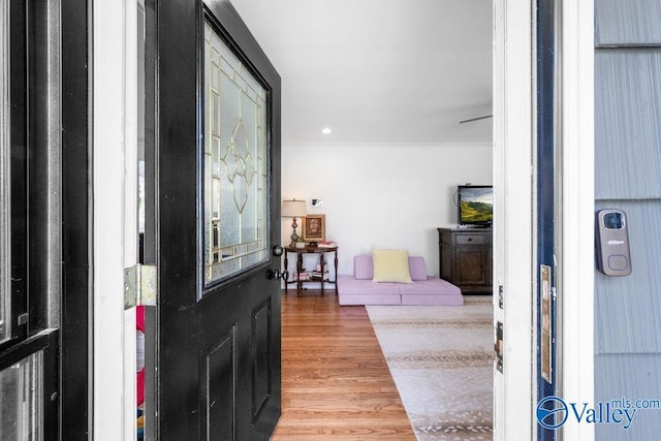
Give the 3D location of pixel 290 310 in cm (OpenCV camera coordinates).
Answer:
(-51, 116, 410)

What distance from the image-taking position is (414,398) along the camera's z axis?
2.08 m

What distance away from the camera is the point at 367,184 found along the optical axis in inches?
210

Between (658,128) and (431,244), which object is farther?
(431,244)

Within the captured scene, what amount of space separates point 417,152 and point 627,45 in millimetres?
4795

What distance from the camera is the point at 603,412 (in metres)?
0.68

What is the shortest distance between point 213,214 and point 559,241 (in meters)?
1.03

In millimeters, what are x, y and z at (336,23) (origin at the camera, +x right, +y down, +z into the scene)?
(36, -1238, 1991)

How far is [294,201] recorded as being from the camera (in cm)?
480

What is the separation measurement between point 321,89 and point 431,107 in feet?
4.46

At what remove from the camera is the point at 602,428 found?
2.23 ft

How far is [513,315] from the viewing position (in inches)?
30.7

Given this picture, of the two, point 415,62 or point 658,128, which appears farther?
point 415,62

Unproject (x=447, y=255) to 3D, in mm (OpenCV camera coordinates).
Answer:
(1826, 547, 4941)

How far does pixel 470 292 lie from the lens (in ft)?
15.8

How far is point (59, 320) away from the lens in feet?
1.98

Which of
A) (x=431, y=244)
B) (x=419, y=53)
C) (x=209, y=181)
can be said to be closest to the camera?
(x=209, y=181)

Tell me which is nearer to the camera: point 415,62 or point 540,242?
point 540,242

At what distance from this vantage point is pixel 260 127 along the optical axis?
1592 mm

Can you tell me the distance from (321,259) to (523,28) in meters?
4.46

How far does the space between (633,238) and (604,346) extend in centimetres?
24

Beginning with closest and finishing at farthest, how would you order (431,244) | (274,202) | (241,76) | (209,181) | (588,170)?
1. (588,170)
2. (209,181)
3. (241,76)
4. (274,202)
5. (431,244)

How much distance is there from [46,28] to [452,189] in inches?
214
